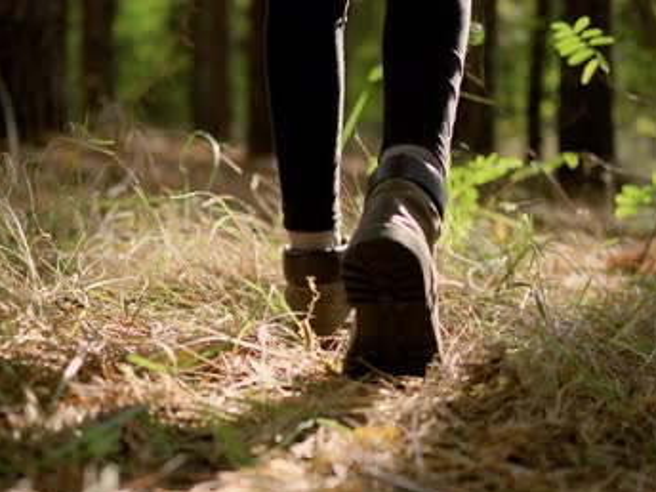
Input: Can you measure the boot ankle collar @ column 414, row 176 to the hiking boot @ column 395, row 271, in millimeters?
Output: My estimate is 118 millimeters.
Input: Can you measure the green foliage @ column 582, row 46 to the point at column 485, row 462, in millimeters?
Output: My estimate is 773 millimeters.
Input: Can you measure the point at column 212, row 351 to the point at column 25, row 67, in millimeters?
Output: My estimate is 1440 millimeters.
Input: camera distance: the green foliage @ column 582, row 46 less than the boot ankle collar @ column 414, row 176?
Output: no
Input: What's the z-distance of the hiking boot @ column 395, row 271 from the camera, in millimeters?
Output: It's roughly 1335 millimeters from the lens.
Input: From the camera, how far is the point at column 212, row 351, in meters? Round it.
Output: About 1.44 meters from the camera.
